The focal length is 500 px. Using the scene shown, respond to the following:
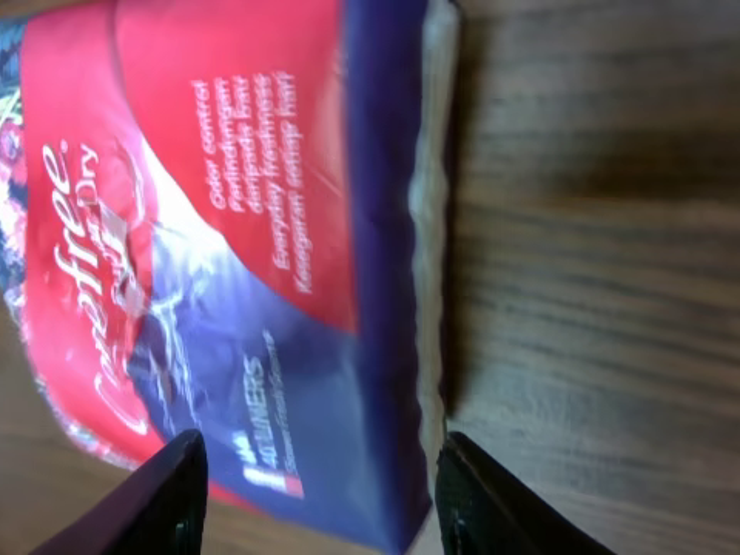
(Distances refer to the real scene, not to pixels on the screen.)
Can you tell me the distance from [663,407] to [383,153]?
0.351 ft

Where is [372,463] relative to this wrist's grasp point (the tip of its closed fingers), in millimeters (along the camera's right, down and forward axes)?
(10, 4, 10)

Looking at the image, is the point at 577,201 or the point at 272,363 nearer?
the point at 272,363

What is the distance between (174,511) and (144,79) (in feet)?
0.237

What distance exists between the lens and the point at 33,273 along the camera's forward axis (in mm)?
114

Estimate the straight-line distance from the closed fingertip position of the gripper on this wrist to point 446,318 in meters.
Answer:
0.067

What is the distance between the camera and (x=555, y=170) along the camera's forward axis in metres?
0.123

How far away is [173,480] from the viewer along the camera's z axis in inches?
2.87

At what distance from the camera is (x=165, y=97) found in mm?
84

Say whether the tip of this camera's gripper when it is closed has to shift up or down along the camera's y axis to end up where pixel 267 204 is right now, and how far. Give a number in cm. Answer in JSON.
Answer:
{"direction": "up", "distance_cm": 4.7}

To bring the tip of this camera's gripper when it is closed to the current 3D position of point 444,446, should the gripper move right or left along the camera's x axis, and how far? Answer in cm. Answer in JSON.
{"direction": "right", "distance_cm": 2.3}

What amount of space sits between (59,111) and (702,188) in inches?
5.34

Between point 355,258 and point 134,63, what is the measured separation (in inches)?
2.05

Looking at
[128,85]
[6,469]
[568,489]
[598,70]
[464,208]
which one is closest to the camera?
[128,85]

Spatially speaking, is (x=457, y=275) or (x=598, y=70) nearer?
(x=598, y=70)

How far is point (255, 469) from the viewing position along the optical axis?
0.115 metres

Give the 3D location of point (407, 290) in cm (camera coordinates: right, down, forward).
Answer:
(0.7, 0.2, 9.5)

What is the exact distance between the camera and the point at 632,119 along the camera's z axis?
0.374 ft

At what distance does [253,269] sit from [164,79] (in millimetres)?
37

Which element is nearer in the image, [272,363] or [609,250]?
[272,363]

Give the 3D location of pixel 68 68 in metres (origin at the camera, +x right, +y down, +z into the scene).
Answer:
(-0.058, -0.040, 0.090)

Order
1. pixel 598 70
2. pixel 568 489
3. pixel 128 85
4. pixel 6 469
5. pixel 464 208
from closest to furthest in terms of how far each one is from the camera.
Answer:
pixel 128 85 → pixel 598 70 → pixel 464 208 → pixel 568 489 → pixel 6 469

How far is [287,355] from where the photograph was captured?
9.7 cm

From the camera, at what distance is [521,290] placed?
13.8cm

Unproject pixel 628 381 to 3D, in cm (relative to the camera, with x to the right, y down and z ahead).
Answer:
(6.7, 2.7, 13.8)

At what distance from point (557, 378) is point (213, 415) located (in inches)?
3.68

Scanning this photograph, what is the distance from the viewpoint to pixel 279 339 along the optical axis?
0.316 ft
